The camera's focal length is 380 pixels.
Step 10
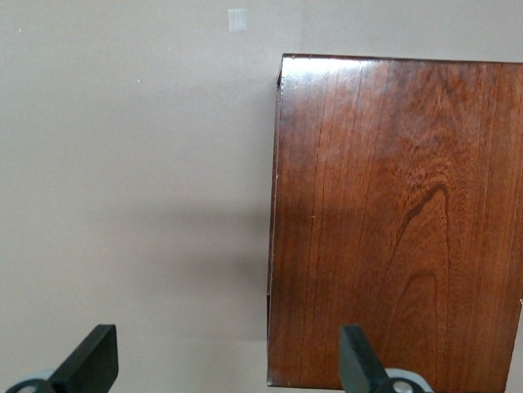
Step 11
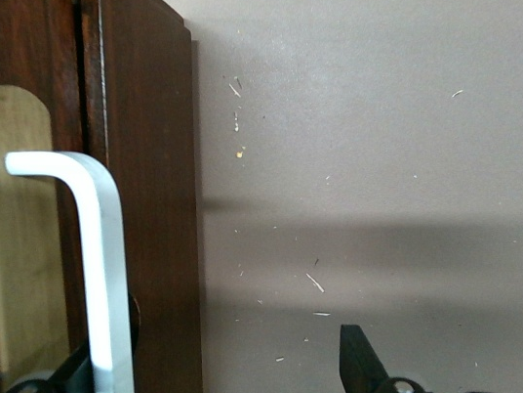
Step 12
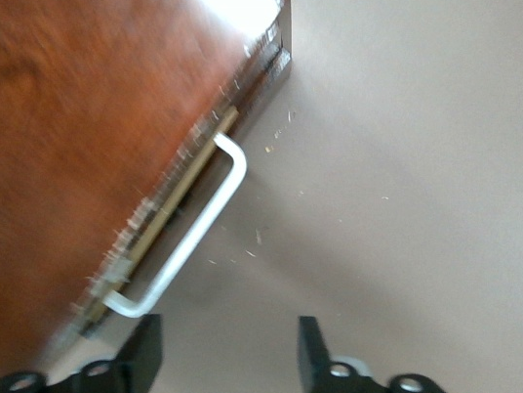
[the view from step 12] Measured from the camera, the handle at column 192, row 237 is 28.2 cm away.
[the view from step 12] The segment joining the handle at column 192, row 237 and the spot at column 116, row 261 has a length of 6.0 cm.
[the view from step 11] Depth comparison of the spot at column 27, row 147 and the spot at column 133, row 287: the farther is the spot at column 133, row 287.
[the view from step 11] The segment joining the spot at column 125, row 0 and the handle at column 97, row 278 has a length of 12.7 cm.
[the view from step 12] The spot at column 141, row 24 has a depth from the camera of 20.6 cm.
